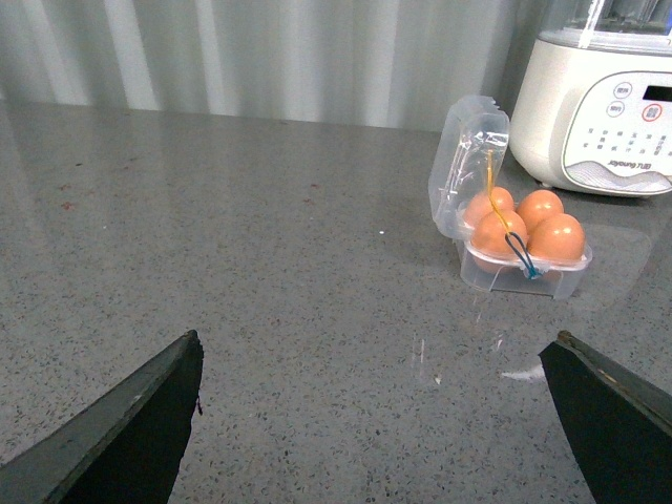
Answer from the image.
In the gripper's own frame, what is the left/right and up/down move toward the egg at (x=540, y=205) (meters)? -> Go 0.17 m to the right and 0.07 m down.
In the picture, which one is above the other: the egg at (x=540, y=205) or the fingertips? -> The egg at (x=540, y=205) appears above the fingertips in the picture.
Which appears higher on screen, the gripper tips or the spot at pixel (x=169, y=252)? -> In the frame, the spot at pixel (x=169, y=252) appears higher than the gripper tips.
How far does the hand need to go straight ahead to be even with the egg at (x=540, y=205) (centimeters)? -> Approx. 26 cm.
